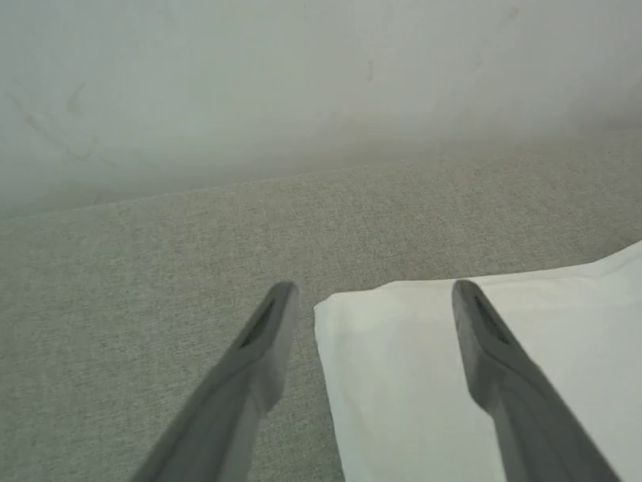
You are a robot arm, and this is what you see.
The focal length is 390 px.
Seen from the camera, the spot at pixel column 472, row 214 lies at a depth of 25 cm.
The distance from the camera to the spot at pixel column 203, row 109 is 33 cm.
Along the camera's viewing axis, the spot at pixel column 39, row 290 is 23 cm out.
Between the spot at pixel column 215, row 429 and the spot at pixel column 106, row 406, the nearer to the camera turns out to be the spot at pixel column 215, row 429.
